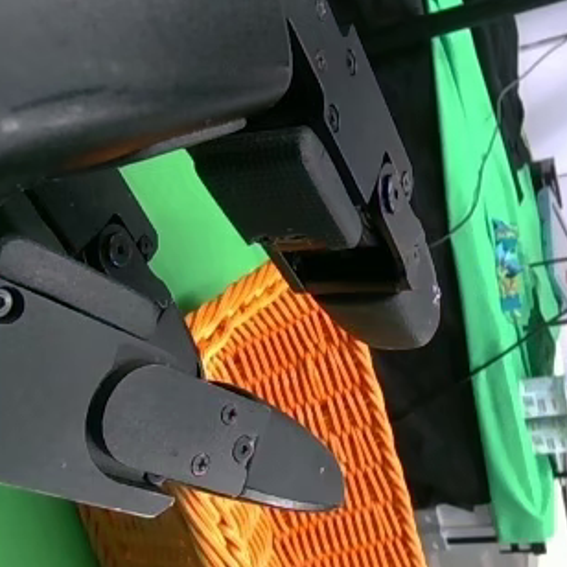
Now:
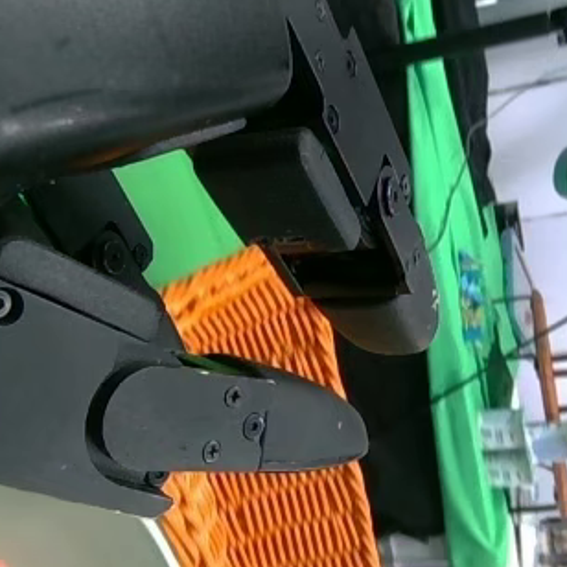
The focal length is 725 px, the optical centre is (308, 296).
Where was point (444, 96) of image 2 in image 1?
[472, 63]
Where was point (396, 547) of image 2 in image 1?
[442, 516]
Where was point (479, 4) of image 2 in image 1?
out of view
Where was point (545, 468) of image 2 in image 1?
out of view
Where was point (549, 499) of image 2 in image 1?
out of view
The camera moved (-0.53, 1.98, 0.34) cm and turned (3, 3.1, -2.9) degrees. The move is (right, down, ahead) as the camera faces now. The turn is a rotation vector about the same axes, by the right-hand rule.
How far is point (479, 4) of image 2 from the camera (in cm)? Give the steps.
In image 1: out of view, so can't triangulate
Depth ~ 150.3 cm
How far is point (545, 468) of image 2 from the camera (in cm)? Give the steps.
In image 1: out of view, so can't triangulate
Depth ~ 102.5 cm
